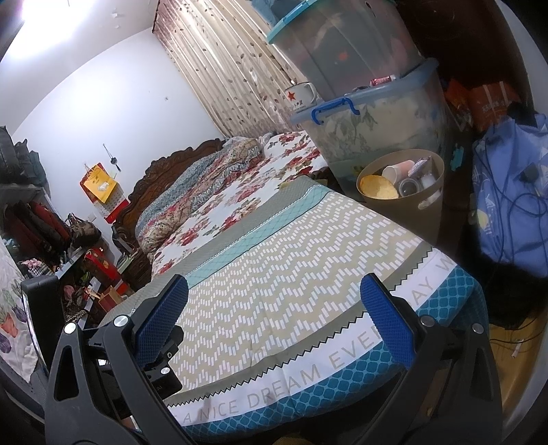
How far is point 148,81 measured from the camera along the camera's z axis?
194.9 cm

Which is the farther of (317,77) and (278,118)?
(278,118)

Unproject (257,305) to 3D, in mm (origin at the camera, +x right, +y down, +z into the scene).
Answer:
(-24, 134, 317)

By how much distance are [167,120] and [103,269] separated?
1889 millimetres

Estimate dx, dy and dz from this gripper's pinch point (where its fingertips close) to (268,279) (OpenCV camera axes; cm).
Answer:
(-0.8, 6.6, 23.1)

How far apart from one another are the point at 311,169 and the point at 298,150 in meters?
0.441

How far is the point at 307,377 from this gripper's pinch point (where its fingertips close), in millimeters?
150

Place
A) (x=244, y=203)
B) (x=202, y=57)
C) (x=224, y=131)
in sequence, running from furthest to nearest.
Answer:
(x=224, y=131)
(x=202, y=57)
(x=244, y=203)

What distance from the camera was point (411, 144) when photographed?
438mm

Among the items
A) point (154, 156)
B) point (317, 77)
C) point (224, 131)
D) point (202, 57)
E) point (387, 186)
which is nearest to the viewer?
point (387, 186)

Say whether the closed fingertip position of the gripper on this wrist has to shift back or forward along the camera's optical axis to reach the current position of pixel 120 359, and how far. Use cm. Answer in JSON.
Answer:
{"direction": "back", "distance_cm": 8.6}

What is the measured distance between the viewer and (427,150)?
395mm

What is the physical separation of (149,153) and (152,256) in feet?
4.720

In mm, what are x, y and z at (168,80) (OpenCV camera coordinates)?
(-1369, -1837, 2075)

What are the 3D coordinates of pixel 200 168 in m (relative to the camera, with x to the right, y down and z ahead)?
(-0.790, -0.572, 2.167)

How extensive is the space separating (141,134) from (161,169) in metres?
0.541

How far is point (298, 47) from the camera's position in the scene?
0.491 metres

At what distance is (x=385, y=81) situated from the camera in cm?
37.4

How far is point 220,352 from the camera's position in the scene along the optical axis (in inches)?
10.65

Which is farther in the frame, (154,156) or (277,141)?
(154,156)

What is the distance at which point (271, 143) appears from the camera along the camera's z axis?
171.2 centimetres

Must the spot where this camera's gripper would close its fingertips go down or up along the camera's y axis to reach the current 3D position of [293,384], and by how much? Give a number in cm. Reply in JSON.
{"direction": "down", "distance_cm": 14.5}

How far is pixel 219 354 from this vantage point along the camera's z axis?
0.876 ft

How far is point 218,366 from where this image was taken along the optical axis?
9.81 inches

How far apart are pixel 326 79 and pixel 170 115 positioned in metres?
2.387

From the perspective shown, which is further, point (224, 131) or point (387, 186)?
point (224, 131)

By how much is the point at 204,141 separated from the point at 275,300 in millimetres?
2583
